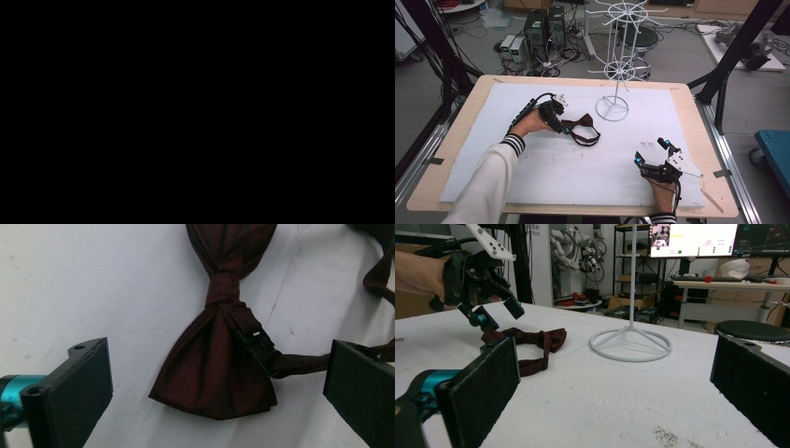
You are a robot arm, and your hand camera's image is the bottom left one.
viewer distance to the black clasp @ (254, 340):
9.7 centimetres
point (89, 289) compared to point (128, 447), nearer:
point (128, 447)
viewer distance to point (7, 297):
13.4 centimetres
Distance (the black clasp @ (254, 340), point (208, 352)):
2.4 centimetres
